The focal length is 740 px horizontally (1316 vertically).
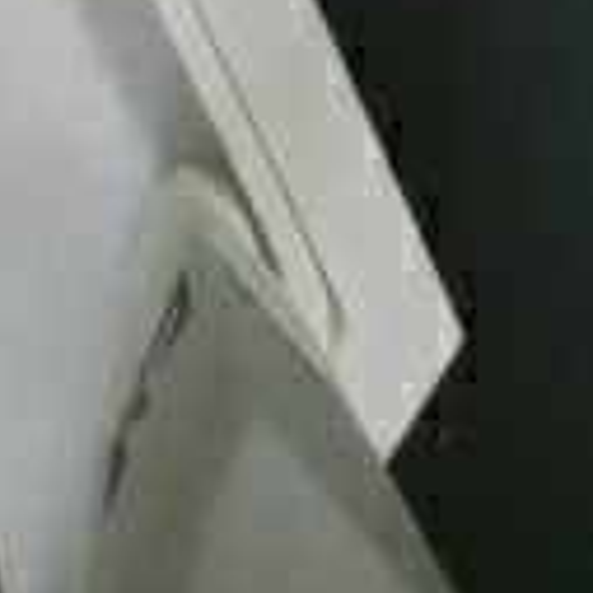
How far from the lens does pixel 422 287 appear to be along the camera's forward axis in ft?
0.589

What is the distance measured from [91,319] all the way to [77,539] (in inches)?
1.37

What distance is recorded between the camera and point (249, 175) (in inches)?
6.61

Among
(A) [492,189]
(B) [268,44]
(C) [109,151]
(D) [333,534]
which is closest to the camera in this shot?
(D) [333,534]

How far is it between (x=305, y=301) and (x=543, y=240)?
0.081m

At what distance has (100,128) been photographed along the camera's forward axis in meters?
0.187

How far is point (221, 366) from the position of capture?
2.83 inches

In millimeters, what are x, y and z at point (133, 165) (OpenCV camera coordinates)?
(-43, -19, 189)

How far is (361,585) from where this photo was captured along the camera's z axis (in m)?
0.063

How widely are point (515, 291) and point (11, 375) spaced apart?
0.141 metres

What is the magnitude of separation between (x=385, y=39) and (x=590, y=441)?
3.71 inches

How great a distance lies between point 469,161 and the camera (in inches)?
8.21

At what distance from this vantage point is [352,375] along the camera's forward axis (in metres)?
0.179

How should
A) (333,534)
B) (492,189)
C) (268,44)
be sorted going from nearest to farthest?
1. (333,534)
2. (268,44)
3. (492,189)

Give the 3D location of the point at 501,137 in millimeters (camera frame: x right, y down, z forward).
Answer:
(58, -25, 209)

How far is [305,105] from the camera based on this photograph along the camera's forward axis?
168 mm

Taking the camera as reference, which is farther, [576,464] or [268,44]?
[576,464]

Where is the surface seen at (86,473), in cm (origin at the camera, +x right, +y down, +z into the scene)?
(-5.7, 2.7, 19.8)

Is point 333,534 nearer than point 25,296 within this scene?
Yes

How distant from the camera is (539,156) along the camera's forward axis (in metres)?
0.212

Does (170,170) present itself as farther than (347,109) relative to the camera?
Yes

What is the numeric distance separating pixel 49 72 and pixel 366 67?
8.3 cm
